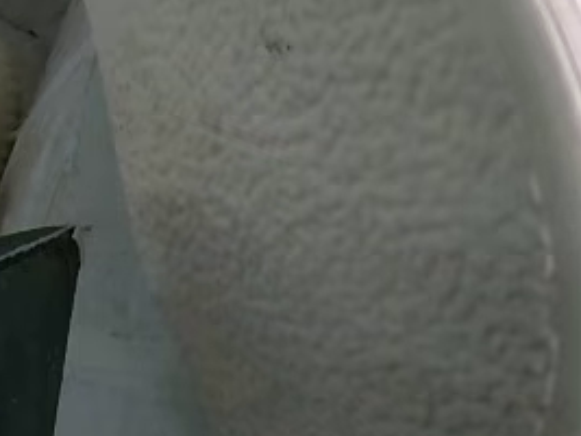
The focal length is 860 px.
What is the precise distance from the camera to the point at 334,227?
75 millimetres

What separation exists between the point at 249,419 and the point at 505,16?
57mm

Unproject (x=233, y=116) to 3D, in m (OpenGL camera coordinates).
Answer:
(-0.005, 0.010, -0.084)

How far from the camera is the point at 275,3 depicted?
0.075 m

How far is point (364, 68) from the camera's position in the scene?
68 millimetres

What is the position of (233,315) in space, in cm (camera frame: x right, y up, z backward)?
(-0.6, -1.0, -9.3)

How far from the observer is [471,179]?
0.063 meters

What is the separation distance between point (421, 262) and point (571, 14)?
0.022m

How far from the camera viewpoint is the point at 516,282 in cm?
6.2

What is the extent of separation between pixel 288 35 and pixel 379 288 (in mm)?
23

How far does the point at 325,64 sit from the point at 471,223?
1.9 cm

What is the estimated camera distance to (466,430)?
0.070 metres

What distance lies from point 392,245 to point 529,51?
2.0 centimetres

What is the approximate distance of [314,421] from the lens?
0.285 feet

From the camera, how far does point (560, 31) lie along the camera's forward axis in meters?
0.058

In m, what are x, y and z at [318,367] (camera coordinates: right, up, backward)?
(0.003, -0.014, -0.083)

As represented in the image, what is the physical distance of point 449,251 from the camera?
0.215 ft
